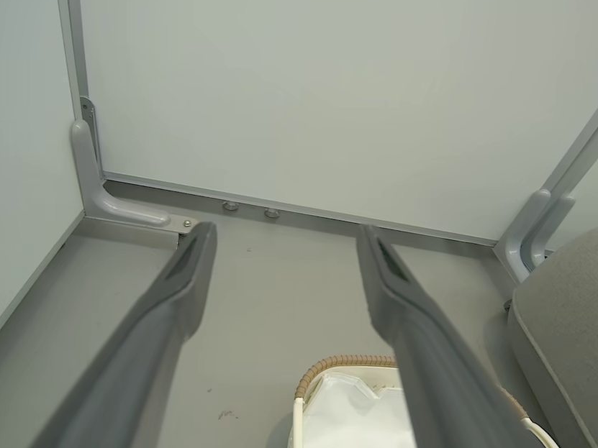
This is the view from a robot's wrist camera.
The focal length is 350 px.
| distance from camera to the spot at column 142, row 4 | 0.565 m |
| spatial distance the spot at column 563, row 199 to the spot at column 88, row 326 | 0.937 m |
| range the spot at column 278, row 412 to the spot at column 142, row 4 | 0.665 m |
| the spot at column 332, row 351 depth | 0.571 m |
| the spot at column 29, row 215 distance from viewpoint | 0.460 m |
| nearest pick (the spot at column 278, row 412, the spot at column 563, row 199) | the spot at column 278, row 412 |
